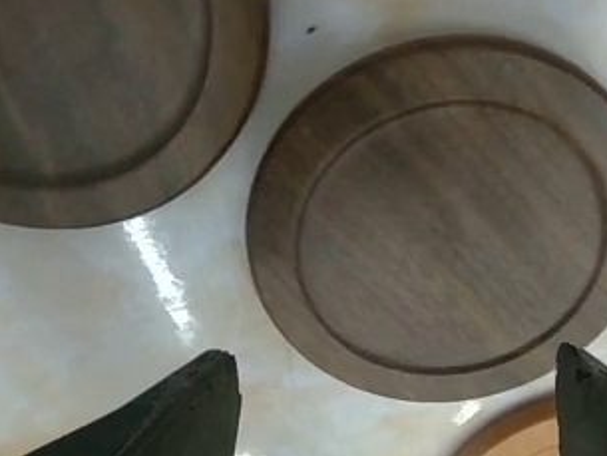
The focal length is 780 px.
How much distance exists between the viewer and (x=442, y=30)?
0.153 metres

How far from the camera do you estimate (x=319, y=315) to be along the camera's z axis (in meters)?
0.180

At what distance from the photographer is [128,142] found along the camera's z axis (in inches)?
6.24

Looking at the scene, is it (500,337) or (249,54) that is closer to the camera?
(249,54)

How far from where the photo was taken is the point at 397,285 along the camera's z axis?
176mm

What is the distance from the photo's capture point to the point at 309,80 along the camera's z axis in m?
0.158

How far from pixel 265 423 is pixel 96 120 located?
3.54 inches

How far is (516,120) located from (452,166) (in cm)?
1.6

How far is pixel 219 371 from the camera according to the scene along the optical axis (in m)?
0.135

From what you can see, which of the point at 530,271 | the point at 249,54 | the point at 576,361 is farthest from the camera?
the point at 530,271

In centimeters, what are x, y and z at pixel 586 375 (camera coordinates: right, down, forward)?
(4.5, 2.4, 12.0)

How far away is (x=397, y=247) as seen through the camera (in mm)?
171

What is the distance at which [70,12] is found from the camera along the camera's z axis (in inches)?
5.80

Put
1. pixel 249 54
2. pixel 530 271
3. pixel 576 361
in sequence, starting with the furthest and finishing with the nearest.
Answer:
pixel 530 271 → pixel 249 54 → pixel 576 361

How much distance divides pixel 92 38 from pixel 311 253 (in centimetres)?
6.1

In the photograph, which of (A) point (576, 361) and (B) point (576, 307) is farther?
(B) point (576, 307)

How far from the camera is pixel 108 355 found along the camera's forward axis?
0.631 ft

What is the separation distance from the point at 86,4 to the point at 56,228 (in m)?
0.047

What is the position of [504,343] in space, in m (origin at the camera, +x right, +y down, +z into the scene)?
(0.048, 0.028, 0.182)

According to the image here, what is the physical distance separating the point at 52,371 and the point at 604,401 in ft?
0.448

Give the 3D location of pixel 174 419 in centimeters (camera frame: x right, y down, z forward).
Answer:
(-1.8, 2.7, 11.0)

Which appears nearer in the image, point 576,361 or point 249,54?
point 576,361
